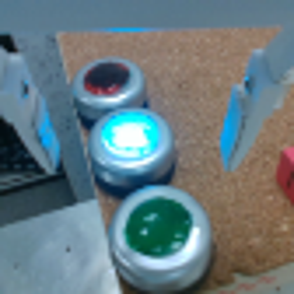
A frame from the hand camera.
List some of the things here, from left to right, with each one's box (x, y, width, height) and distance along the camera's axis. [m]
1. silver button with red top: [74, 56, 73, 66]; 0.321 m
2. silver button with blue light: [88, 108, 87, 81]; 0.271 m
3. silver button with green top: [108, 186, 106, 108]; 0.224 m

